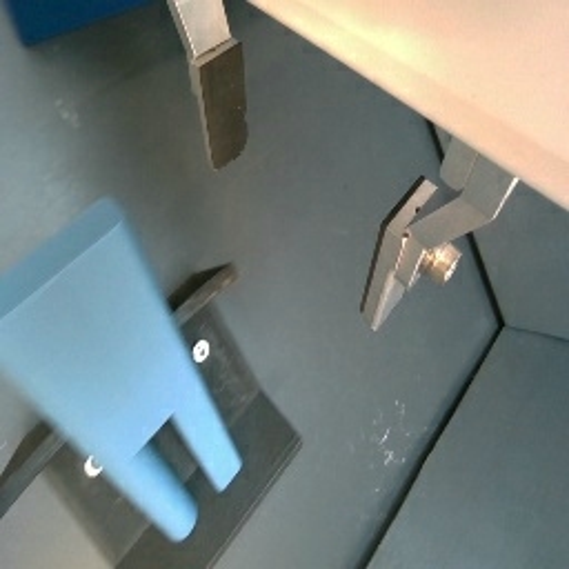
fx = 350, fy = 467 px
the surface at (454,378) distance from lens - 34.8 cm
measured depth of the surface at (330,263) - 28.3 cm
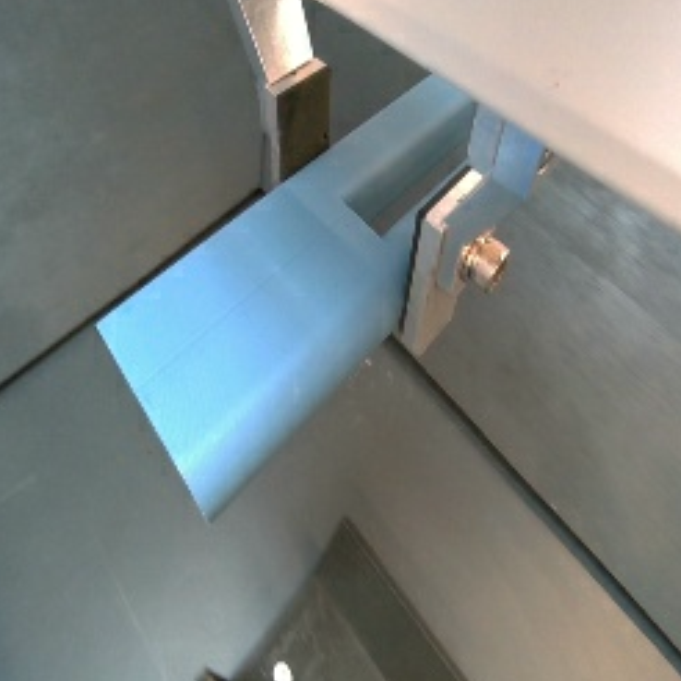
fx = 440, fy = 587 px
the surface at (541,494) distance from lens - 32.0 cm
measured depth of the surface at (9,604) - 27.7 cm
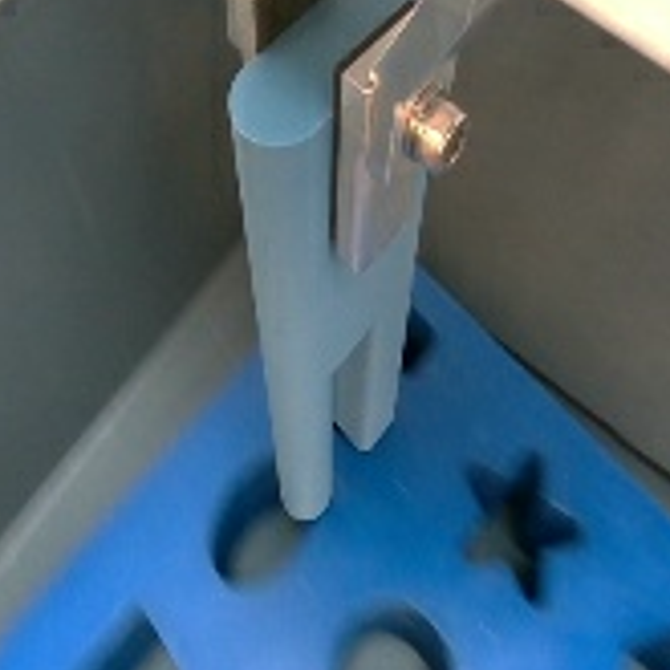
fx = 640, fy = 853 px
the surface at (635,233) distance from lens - 28.7 cm
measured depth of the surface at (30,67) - 23.6 cm
